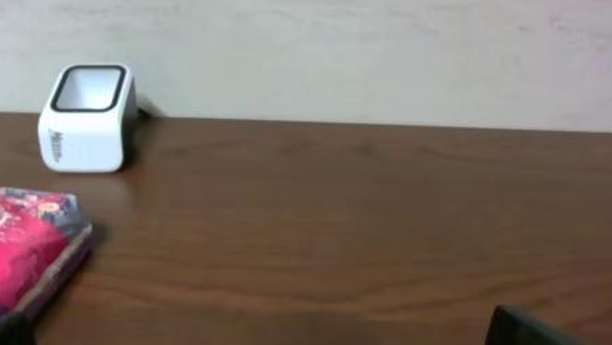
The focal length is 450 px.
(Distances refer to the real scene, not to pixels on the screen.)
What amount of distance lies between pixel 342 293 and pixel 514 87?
1.339ft

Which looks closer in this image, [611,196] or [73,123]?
[73,123]

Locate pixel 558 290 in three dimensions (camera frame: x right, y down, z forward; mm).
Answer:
(191, 90, 359)

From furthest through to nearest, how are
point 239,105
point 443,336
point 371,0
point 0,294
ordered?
point 239,105
point 371,0
point 443,336
point 0,294

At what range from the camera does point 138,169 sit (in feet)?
1.561

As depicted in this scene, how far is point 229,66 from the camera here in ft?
1.883

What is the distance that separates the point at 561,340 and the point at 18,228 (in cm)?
31.2

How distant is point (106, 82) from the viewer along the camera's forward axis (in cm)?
48.1

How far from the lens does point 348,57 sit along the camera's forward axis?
574 millimetres

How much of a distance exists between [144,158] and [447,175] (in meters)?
0.339

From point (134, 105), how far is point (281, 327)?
34.0 centimetres

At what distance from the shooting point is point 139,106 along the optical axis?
594mm

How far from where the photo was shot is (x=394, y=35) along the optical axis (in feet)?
1.852

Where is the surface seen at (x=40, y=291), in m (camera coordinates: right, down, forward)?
(-0.178, 0.080, 0.278)

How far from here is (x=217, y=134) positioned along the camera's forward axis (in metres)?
0.561

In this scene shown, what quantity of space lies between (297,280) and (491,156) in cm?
32.6

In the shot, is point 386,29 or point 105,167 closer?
point 105,167

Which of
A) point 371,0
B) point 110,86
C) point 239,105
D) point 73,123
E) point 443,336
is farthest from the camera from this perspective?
point 239,105

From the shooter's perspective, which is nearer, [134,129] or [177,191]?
[177,191]

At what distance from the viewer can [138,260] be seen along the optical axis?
348 millimetres

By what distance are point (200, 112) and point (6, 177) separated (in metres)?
0.252

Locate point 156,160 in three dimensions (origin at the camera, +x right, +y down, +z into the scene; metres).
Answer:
(-0.171, -0.013, 0.494)

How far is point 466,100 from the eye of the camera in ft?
1.999
